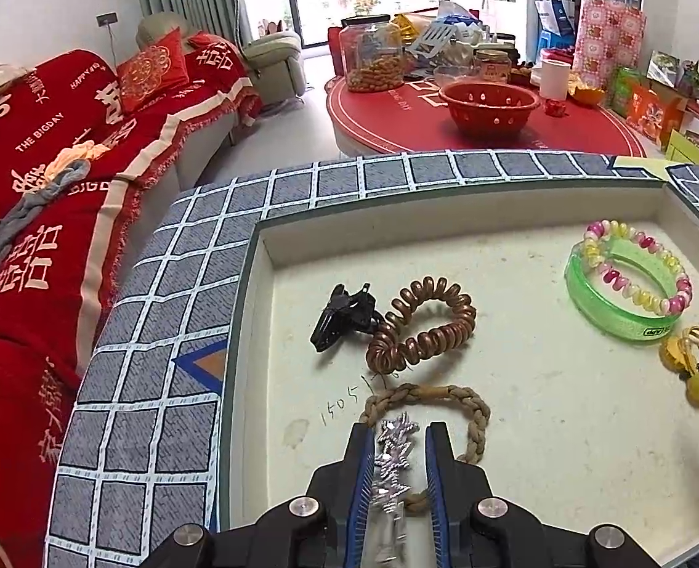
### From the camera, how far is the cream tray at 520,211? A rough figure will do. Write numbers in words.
Two hundred nineteen millimetres.

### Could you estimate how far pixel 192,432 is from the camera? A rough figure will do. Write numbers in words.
One hundred sixty-seven millimetres.

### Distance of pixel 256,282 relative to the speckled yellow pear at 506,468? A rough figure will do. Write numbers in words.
Not found.

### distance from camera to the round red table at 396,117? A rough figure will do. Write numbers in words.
Seven hundred thirty-one millimetres.

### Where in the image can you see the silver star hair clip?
394,469

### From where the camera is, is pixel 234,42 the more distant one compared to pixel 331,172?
Yes.

